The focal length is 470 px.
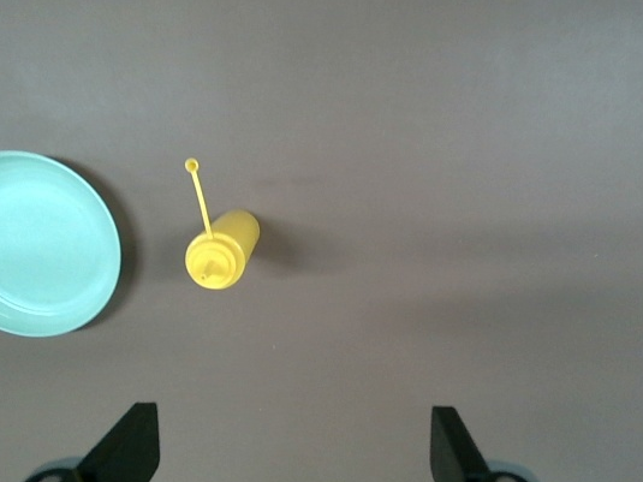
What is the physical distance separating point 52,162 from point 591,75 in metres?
0.564

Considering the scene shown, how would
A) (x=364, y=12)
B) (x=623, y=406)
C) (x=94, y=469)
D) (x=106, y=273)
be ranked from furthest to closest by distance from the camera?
(x=623, y=406), (x=106, y=273), (x=364, y=12), (x=94, y=469)

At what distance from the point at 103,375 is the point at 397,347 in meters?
0.347

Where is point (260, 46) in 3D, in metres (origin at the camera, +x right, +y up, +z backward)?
(-0.062, 0.198, -0.476)

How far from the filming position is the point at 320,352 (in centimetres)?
54.1

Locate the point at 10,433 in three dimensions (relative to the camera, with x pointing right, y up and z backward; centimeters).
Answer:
(-37.8, -23.4, -56.3)

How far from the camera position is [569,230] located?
0.512 metres

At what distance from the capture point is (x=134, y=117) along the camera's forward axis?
0.490 m

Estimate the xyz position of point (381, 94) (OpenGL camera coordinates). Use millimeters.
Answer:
(63, 153, -485)

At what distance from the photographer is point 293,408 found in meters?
0.556

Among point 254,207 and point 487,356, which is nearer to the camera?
point 254,207

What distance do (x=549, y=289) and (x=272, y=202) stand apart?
1.084ft

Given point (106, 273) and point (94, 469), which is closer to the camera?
point (94, 469)

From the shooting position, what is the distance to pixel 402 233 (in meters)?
0.513

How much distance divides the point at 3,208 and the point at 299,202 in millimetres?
321

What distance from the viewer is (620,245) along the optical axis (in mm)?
516

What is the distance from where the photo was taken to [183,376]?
54.8cm

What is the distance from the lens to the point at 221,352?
0.542 metres

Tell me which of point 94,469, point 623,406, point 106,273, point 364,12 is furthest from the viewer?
point 623,406

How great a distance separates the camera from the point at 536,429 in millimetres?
560

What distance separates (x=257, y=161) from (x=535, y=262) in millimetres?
329

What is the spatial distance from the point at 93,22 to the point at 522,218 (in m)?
0.494
